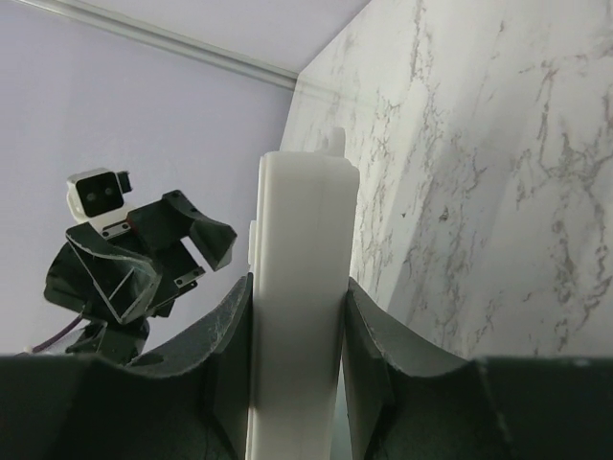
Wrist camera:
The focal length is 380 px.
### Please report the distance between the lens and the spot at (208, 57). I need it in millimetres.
Close to 695 mm.

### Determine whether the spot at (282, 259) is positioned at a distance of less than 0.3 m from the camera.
Yep

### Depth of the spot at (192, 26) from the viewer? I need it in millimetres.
The spot at (192, 26) sits about 606 mm away.

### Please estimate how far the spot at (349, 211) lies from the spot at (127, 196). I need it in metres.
About 0.718 m apart.

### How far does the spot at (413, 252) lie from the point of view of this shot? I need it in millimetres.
Roughly 188 mm.

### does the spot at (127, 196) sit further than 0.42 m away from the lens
Yep

